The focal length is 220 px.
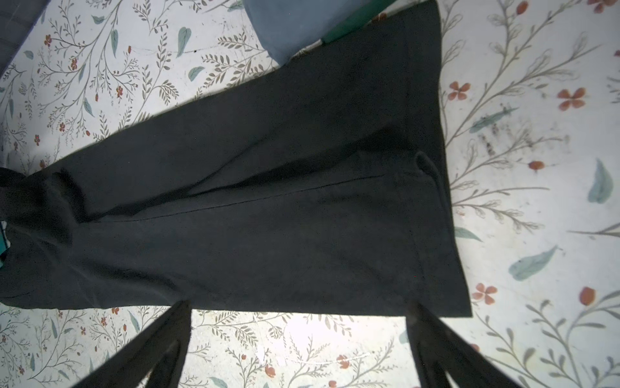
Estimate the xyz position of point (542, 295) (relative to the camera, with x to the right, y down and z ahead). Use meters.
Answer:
(0.166, 0.068, 0.148)

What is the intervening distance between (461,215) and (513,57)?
10.6cm

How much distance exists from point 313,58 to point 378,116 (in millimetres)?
70

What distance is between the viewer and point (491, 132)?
0.154 metres

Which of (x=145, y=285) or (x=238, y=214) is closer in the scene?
(x=238, y=214)

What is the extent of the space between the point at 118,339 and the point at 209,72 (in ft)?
1.189

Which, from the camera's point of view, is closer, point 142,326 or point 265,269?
point 265,269

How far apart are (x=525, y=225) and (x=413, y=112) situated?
0.345 feet

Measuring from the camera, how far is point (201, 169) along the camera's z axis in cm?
23.3

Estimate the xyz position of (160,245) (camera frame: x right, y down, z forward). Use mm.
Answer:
(-162, 61, 253)

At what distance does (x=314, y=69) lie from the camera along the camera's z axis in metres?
0.180

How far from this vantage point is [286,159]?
19.2 centimetres

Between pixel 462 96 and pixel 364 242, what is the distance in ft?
0.407

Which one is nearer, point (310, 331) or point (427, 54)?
point (427, 54)

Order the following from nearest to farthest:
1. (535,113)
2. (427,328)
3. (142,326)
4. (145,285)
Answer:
(427,328) < (535,113) < (145,285) < (142,326)

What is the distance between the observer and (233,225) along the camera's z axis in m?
0.217

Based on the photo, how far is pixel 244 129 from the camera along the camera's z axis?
0.211 meters

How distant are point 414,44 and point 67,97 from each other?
1.508ft

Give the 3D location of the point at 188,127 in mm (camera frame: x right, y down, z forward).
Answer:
(-119, -62, 235)

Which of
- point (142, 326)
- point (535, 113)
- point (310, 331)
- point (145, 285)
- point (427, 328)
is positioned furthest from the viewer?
point (142, 326)

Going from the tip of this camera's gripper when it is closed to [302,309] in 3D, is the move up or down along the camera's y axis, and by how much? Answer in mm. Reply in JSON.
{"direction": "down", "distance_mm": 54}

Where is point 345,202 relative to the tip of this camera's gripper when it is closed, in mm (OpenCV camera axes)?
(38, -40, 82)

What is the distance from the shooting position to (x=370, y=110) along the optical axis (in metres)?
0.169

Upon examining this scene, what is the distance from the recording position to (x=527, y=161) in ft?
0.484

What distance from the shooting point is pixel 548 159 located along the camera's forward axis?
0.144 meters

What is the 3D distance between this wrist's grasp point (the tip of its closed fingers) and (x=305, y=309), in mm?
119

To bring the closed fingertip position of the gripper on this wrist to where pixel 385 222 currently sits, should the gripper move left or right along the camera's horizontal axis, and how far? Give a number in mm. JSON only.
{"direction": "right", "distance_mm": 67}
